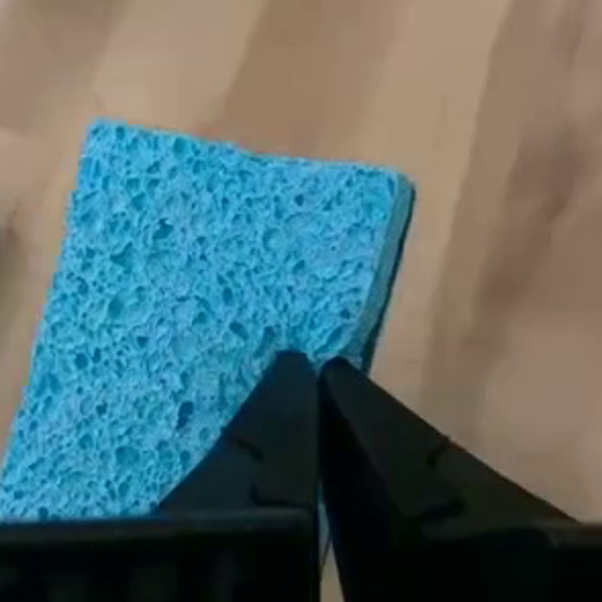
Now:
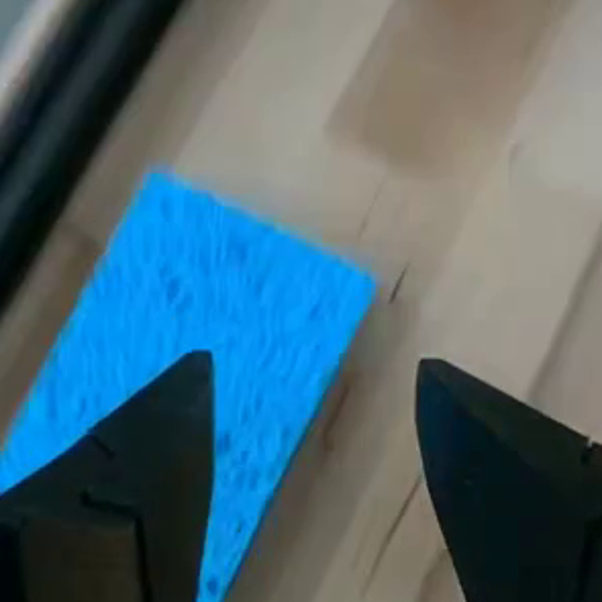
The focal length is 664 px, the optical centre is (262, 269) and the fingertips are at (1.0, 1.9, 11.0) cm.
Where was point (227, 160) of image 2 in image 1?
out of view
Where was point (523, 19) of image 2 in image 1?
out of view
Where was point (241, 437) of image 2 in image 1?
out of view
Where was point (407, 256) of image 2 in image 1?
[16, 197]
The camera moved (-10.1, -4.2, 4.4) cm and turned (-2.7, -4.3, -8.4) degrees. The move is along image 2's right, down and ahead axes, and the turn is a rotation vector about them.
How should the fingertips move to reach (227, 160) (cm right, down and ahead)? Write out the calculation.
Same point in image 1: out of view, so can't triangulate
Estimated depth: about 20.0 cm
Right of the camera = (x - centre x) * depth / focal length = (227 - 262) * 20.0 / 664 = -1.1 cm
Down from the camera = (y - centre y) * depth / focal length = (160 - 269) * 20.0 / 664 = -3.3 cm
From the fingertips = (right, down, depth) - fingertips = (-1.1, -3.3, 20.0) - (1.0, 1.9, 11.0) = (-2.1, -5.2, 9.0) cm
Is that point where the fingertips would close? no
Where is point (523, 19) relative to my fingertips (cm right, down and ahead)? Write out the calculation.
Same point in image 1: out of view, so can't triangulate
Estimated depth: about 19.4 cm
Right of the camera = (x - centre x) * depth / focal length = (523 - 262) * 19.4 / 664 = 7.6 cm
Down from the camera = (y - centre y) * depth / focal length = (19 - 269) * 19.4 / 664 = -7.3 cm
From the fingertips = (right, down, depth) - fingertips = (7.6, -7.3, 19.4) - (1.0, 1.9, 11.0) = (6.6, -9.2, 8.4) cm
Is that point where the fingertips would close? no
